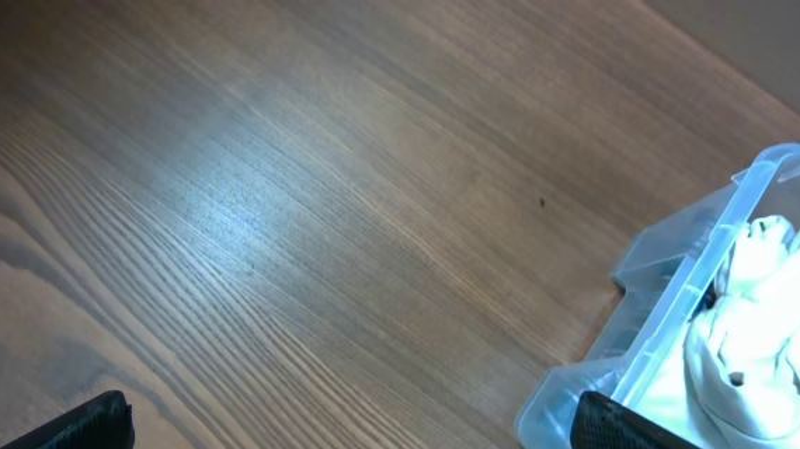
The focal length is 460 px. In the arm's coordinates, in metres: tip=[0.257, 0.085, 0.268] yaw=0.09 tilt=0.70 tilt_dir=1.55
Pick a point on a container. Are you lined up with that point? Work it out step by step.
Container: at (640, 343)
Going straight down, the gripper lands at: (322, 377)
Error right in the image ≈ 0.196 m
Error up in the image ≈ 0.024 m
Image right, in the arm's axes = (cos(yaw), sin(yaw)) = (cos(0.09), sin(0.09)) = (0.996, 0.090)
Image up, in the arm's axes = (-sin(yaw), cos(yaw)) = (-0.090, 0.996)
Move = error right · image right + error up · image up = 0.196 · (0.996, 0.090) + 0.024 · (-0.090, 0.996) = (0.193, 0.042) m
Goal = tip + move = (0.257, 0.085) + (0.193, 0.042) = (0.450, 0.127) m
Distance to move = √(0.193² + 0.042²) = 0.198 m
Lined up (within 0.02 m)? 0.198 ≥ 0.02, so no
